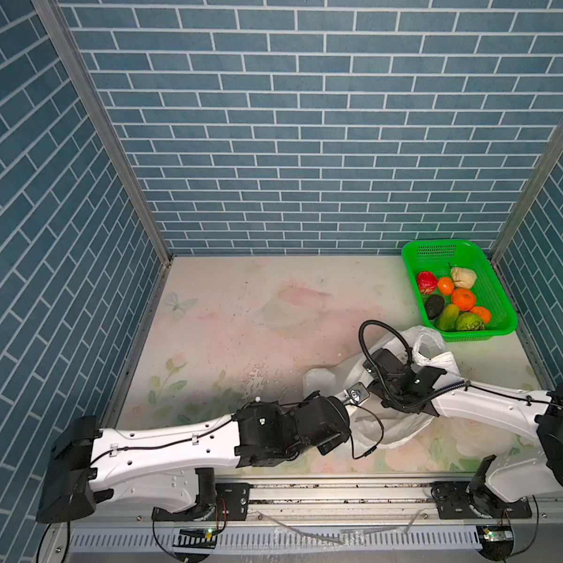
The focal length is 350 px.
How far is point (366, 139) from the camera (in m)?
0.944
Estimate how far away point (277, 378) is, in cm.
94.3
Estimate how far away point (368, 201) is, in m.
1.104
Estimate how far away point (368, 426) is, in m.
0.821
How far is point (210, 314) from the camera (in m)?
1.084
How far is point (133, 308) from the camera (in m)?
1.067
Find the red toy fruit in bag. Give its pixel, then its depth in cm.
(427, 282), 108.5 cm
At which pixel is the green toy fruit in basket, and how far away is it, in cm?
(465, 321), 98.6 cm
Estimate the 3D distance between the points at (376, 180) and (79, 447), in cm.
93.2
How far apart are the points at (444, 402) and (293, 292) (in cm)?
65.2
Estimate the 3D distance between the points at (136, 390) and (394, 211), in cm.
92.8
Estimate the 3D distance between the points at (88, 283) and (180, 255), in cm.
43.7
